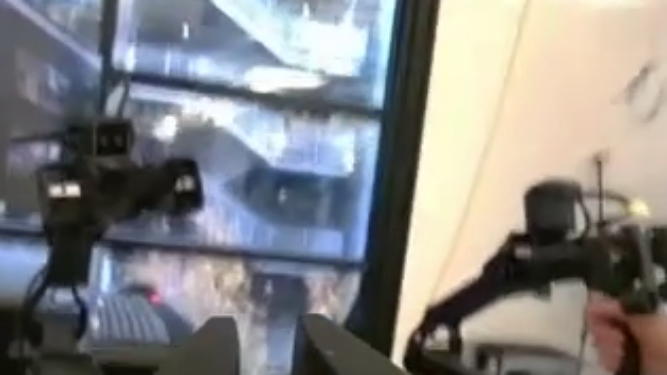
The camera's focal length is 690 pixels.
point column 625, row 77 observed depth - 3.56 meters.
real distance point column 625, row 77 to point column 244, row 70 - 1.81 meters.
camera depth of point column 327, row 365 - 0.09 meters.
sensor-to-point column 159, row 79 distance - 3.36 meters.
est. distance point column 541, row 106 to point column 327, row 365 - 3.57 meters.
